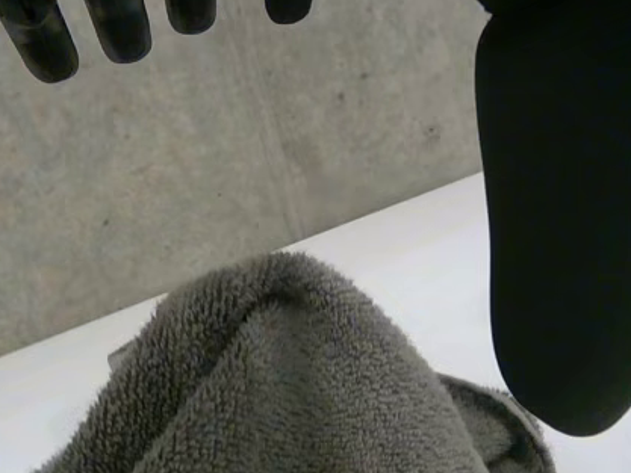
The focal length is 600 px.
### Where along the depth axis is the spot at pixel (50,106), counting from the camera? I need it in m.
0.607 m

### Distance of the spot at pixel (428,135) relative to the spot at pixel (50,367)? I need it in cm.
52.6 cm

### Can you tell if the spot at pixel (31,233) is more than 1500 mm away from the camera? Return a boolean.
false

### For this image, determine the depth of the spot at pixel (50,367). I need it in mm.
587 mm

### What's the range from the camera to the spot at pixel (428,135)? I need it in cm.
77.9 cm

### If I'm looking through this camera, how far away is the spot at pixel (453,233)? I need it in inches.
25.5 in

